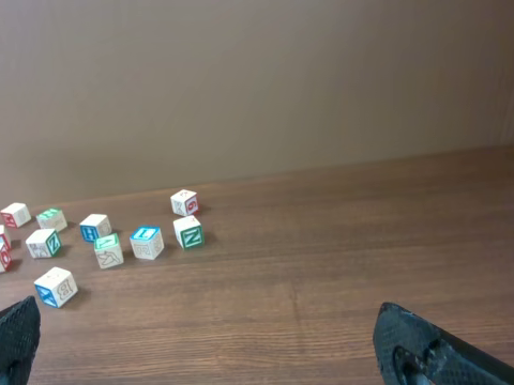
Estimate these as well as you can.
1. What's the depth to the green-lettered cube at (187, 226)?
45.0 centimetres.
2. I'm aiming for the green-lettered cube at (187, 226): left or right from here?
Left.
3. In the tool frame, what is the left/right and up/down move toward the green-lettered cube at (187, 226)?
2.8 centimetres left, then 15.7 centimetres down.
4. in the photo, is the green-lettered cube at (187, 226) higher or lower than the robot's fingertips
Higher.
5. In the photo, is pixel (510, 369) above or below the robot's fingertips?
Below.
